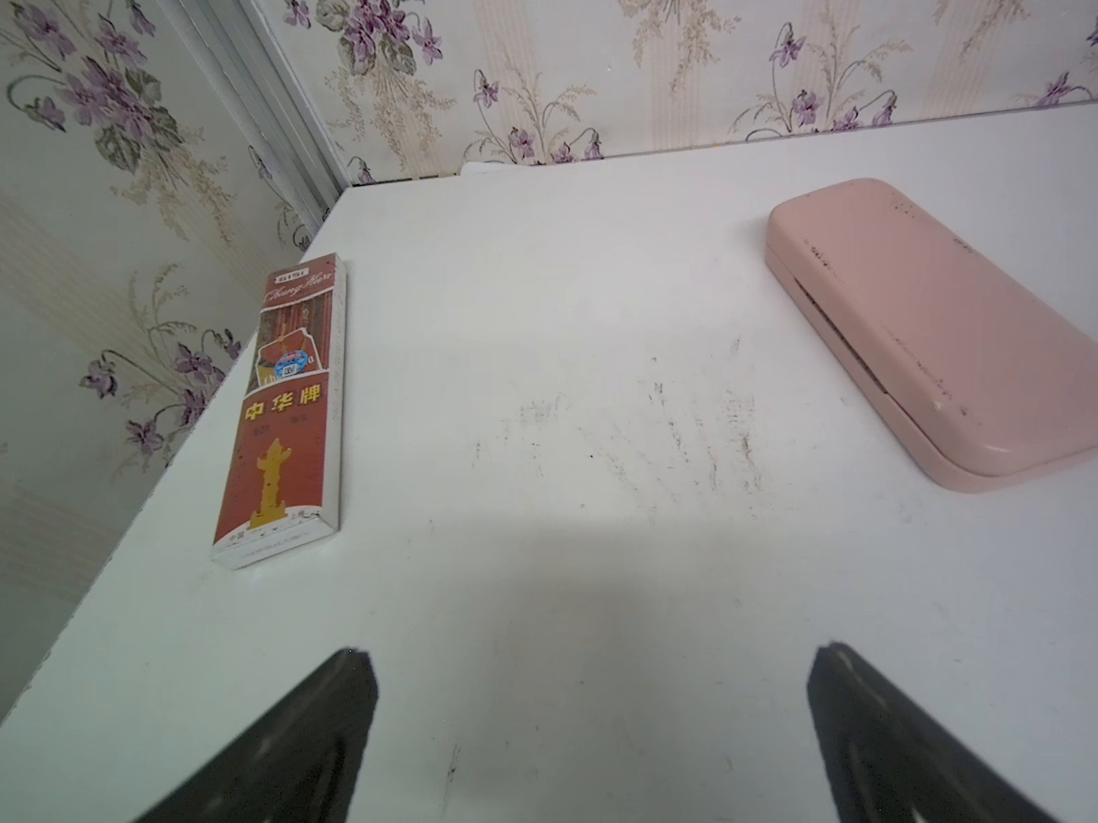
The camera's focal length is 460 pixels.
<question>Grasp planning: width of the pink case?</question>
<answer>roughly 8.1cm</answer>
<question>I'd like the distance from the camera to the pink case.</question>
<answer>roughly 16.9cm</answer>
